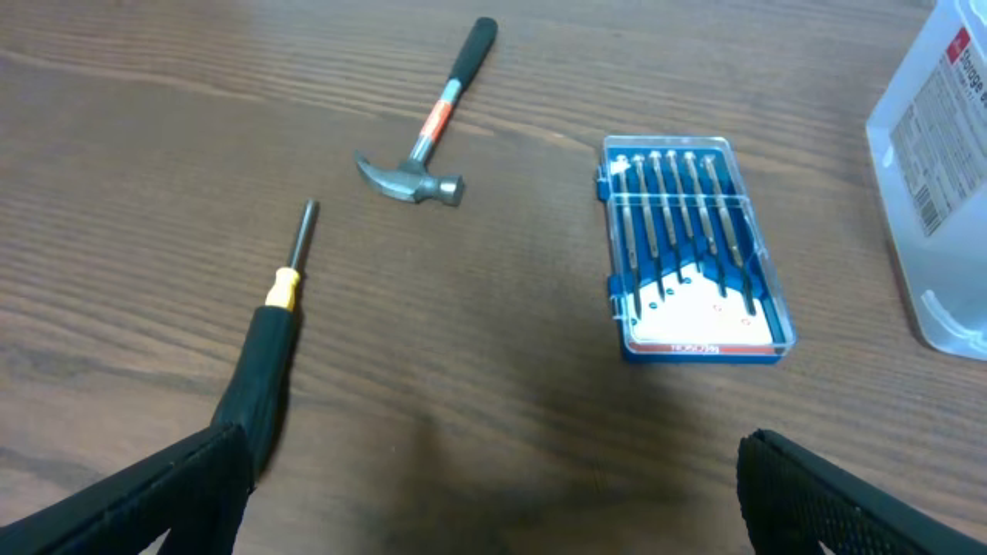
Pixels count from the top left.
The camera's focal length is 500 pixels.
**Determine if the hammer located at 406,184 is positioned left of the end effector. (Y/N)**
Y

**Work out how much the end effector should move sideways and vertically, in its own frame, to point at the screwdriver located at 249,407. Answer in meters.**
Left by 0.095 m, down by 0.058 m

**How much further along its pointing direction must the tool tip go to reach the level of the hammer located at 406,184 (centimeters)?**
19.1 cm

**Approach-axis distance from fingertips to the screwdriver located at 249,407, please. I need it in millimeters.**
80 mm

